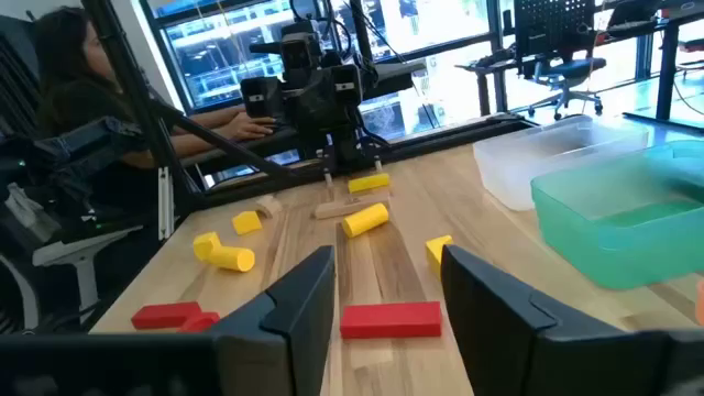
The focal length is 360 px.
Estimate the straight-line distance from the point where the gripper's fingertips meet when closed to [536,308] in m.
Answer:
0.048

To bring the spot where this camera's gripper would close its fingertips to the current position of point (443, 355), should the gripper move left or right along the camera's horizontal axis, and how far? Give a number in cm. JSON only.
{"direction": "right", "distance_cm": 5.7}

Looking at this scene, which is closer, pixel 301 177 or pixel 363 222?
pixel 363 222

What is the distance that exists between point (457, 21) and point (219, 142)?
3084mm

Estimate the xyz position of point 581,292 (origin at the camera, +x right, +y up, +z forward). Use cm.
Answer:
(19.7, -8.2, 31.5)

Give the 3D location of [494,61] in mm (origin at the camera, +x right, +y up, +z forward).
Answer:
(955, 984, 2524)

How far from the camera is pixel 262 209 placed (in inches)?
24.87

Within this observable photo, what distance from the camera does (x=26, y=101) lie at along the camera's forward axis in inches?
77.54

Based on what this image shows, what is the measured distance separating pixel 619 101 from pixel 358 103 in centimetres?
351.5

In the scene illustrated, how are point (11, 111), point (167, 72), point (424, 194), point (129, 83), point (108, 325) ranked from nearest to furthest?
1. point (108, 325)
2. point (424, 194)
3. point (129, 83)
4. point (11, 111)
5. point (167, 72)

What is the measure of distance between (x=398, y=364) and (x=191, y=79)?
134.32 inches

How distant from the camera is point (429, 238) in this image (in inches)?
17.82

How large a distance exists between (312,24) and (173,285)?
456 millimetres

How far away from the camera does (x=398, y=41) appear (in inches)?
126.29

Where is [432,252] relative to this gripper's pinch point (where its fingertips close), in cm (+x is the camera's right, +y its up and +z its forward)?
(6.6, -3.6, 26.4)

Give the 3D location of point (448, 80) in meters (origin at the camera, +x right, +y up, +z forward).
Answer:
(0.822, 1.105, 3.314)

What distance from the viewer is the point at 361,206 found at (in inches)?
23.01

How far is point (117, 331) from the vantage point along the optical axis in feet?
1.365

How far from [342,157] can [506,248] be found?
0.426 metres

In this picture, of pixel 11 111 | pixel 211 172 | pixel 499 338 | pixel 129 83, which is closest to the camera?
pixel 499 338

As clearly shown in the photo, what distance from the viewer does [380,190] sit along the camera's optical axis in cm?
63.1

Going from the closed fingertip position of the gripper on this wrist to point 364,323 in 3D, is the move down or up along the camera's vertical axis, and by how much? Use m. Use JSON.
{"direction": "down", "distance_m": 0.092}

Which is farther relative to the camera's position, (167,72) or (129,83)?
(167,72)

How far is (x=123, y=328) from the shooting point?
1.378 feet

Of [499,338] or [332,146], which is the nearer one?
[499,338]

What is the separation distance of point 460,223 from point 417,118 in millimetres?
3078

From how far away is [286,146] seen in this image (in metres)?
1.051
